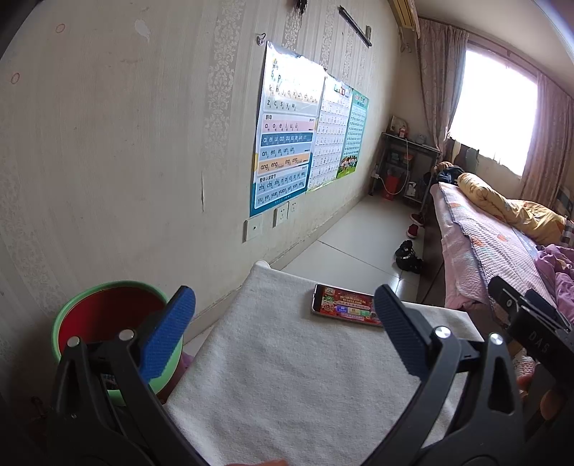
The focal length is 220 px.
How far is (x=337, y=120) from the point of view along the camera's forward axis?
3.512ft

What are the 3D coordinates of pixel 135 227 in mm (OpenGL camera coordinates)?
(-341, -5, -415)

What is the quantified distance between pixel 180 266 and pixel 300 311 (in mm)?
386

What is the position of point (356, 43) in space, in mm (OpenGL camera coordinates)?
(406, 1047, -899)

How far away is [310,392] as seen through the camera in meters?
0.246

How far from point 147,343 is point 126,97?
0.441 m

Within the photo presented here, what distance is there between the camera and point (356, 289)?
1.078m

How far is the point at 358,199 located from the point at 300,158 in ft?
4.344

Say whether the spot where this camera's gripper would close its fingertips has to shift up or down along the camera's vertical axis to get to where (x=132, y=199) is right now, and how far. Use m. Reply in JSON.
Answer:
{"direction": "up", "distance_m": 0.091}

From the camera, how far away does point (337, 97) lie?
38.14 inches

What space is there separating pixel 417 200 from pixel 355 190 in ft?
2.994

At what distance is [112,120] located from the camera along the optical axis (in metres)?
0.280

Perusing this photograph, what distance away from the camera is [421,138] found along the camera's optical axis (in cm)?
217.1

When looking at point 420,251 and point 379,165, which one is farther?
point 379,165

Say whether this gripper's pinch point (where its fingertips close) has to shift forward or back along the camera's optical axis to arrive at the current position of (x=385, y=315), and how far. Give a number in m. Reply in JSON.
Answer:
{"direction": "back", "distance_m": 0.040}

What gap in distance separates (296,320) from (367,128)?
5.411ft

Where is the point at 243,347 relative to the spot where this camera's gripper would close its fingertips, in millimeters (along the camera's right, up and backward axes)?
(-66, -156, -172)

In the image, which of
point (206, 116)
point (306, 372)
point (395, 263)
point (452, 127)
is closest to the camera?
point (306, 372)

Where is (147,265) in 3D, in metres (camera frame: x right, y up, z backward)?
(-0.352, -0.102, -0.477)

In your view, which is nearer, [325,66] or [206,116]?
[206,116]

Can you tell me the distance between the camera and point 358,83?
1.116 metres

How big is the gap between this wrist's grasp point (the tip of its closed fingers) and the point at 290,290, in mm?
312

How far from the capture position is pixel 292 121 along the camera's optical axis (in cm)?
75.5

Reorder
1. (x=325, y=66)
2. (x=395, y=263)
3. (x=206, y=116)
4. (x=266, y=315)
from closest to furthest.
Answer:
(x=266, y=315)
(x=206, y=116)
(x=325, y=66)
(x=395, y=263)

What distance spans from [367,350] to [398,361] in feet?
0.208

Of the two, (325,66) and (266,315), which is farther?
(325,66)

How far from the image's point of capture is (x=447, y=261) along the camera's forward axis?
27.84 inches
